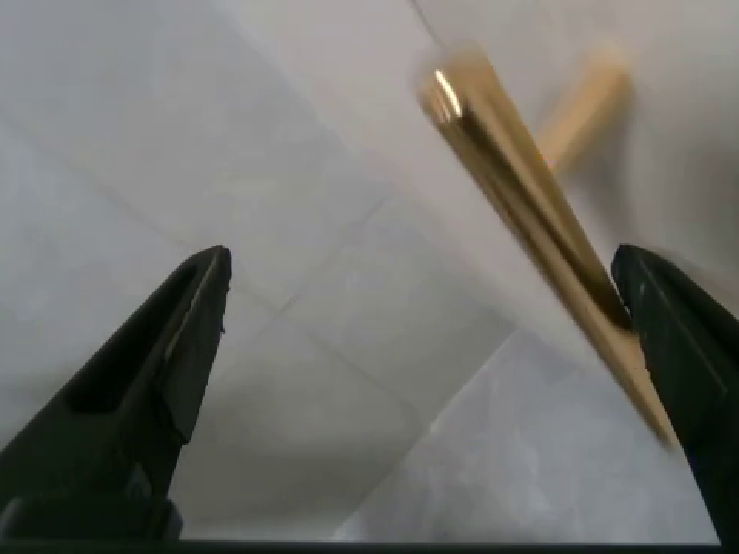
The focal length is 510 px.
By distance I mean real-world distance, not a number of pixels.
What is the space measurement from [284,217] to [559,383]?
0.52 m

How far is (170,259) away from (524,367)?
58.9cm

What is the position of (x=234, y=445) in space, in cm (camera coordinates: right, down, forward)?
(-17.8, 22.4, 67.3)

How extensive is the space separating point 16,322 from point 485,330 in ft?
1.89

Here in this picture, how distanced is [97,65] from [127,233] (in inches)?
5.93

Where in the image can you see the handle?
(527,200)

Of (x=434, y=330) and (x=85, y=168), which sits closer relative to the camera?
(x=85, y=168)

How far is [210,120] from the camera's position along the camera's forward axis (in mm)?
469

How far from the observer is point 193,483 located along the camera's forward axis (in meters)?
0.68

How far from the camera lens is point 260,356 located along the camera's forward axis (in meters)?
0.62

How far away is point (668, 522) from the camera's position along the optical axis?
0.60 metres

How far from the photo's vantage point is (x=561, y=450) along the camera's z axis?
735 mm

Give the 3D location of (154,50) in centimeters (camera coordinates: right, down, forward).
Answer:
(-17.9, -19.0, 42.7)

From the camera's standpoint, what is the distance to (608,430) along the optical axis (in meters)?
0.70

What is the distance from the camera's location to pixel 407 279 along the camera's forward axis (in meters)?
0.65

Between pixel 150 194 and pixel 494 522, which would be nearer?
pixel 150 194

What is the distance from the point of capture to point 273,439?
2.276 feet
